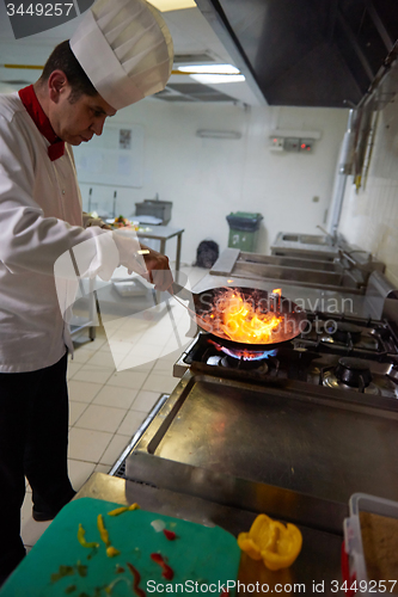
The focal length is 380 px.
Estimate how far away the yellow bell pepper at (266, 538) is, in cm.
62.1
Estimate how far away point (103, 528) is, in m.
0.647
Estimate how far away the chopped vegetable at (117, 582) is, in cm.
57.6
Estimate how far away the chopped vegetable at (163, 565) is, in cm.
60.3
